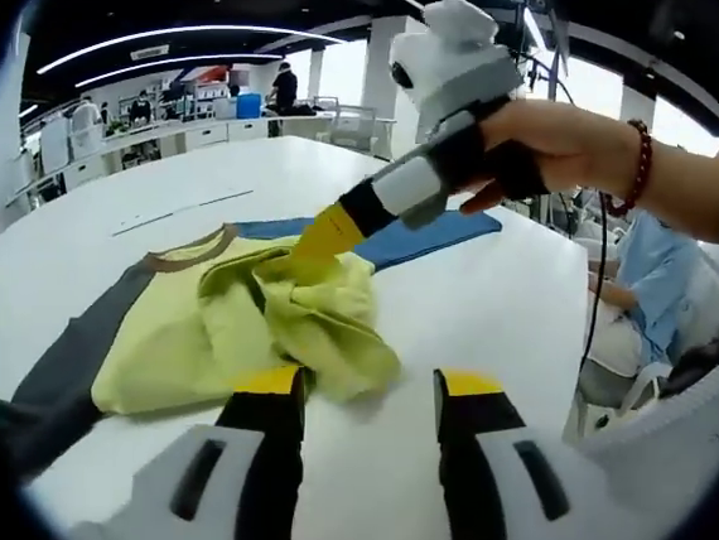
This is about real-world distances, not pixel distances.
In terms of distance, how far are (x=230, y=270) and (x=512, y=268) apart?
35.4 centimetres

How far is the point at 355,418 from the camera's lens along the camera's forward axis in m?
0.164

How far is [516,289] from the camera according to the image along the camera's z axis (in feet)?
0.983

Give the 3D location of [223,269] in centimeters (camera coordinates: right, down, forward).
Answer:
(-10.2, 0.0, 18.2)

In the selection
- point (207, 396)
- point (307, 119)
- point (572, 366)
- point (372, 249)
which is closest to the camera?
point (207, 396)

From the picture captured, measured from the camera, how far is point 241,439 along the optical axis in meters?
0.061

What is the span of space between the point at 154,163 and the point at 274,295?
2.978ft

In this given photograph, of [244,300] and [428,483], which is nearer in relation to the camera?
[428,483]

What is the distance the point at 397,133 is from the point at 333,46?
2.884 m

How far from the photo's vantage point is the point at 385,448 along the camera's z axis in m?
0.146

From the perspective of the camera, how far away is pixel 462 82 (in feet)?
0.359

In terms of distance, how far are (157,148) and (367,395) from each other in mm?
4685

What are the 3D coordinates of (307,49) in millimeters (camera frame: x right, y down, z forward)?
(-1283, -5156, 4601)

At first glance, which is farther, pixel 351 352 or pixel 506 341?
pixel 506 341

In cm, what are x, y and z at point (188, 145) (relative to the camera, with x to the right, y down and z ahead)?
(-143.5, -101.5, 170.7)

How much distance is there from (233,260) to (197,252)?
0.143 m

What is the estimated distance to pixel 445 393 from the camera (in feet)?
0.300

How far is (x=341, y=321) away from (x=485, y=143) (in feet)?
0.455

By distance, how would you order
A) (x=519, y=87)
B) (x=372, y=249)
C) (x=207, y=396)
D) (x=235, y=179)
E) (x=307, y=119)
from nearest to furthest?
(x=519, y=87), (x=207, y=396), (x=372, y=249), (x=235, y=179), (x=307, y=119)

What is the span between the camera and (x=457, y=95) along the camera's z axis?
116 millimetres

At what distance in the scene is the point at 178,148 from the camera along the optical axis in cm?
183.6

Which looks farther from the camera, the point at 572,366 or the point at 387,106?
the point at 387,106

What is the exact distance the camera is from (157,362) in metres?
0.139
